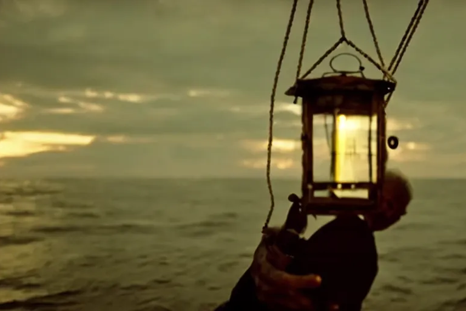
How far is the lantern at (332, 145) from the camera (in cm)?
141.4
